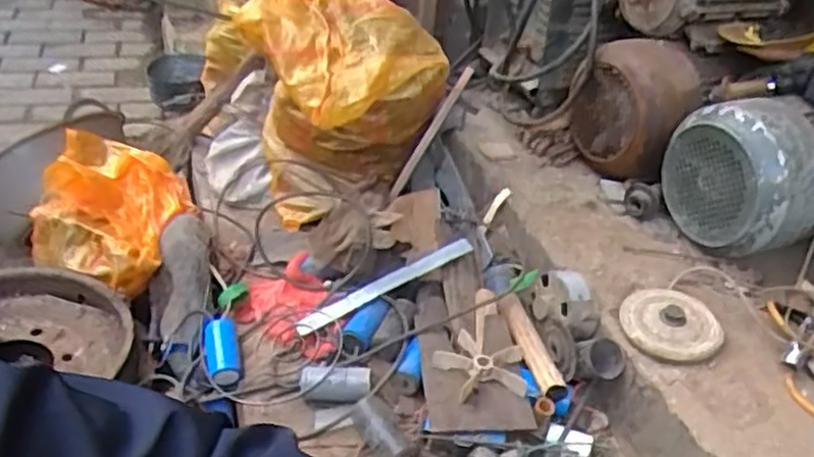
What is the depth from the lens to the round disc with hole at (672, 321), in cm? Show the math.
Edge pixels: (618, 312), (724, 339)
True span across the view ≈ 16.3 cm
Apparent span = √((724 - 618)² + (339 - 312)²) = 109 px
Focal length ≈ 730 px
Depth = focal length · true span / apparent span = 730 · 16.3 / 109 = 109.2 cm
